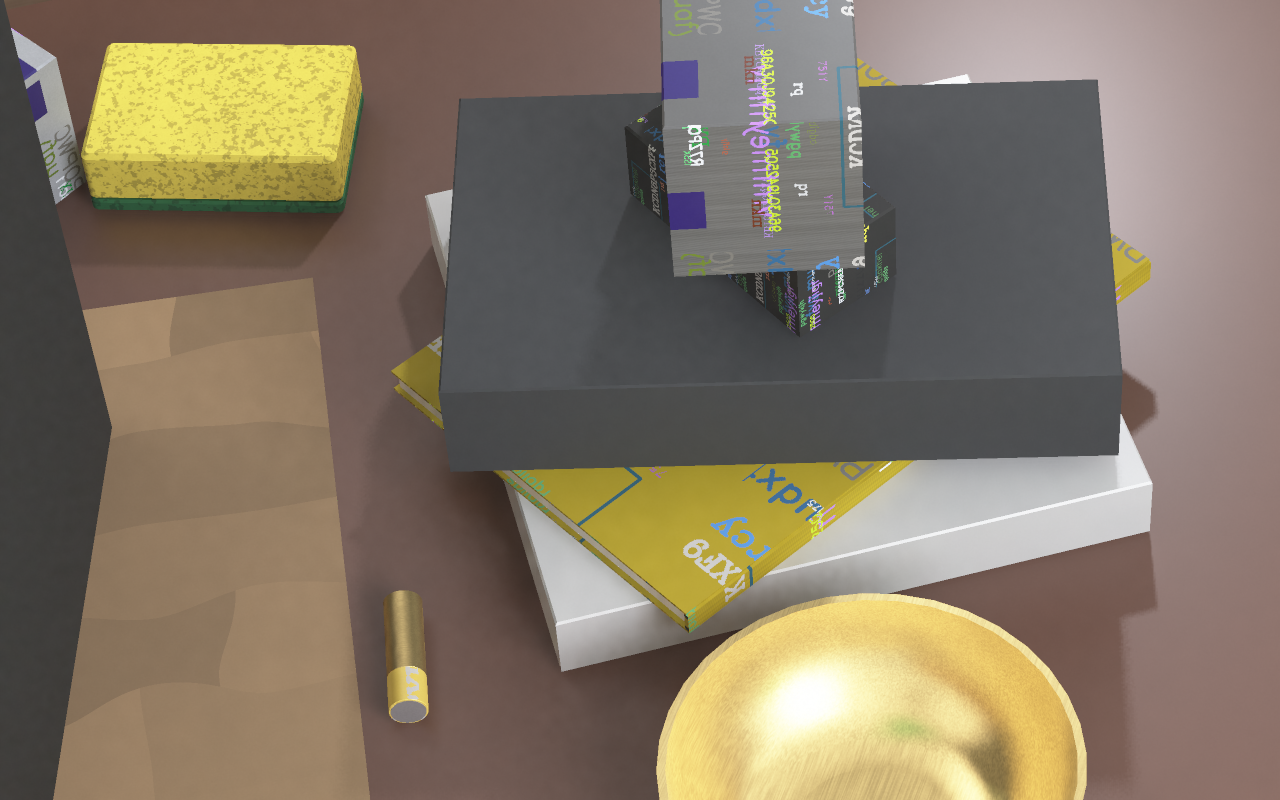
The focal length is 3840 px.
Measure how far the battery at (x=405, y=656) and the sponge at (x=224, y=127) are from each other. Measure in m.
That's roughly 0.27m.
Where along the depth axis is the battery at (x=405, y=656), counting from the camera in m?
It's 1.37m away.
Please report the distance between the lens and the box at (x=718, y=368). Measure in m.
Somewhere near 1.36m.
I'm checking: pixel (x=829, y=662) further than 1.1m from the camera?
Yes.
